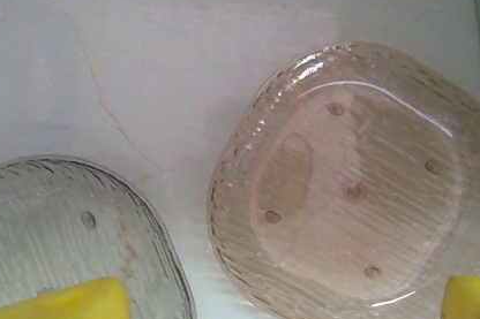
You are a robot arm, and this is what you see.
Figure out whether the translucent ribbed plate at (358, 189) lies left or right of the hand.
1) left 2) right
2) right
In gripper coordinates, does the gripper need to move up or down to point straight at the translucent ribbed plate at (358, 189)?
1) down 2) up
1) down
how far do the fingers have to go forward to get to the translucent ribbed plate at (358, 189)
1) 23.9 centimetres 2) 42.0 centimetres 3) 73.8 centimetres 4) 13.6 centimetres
4) 13.6 centimetres
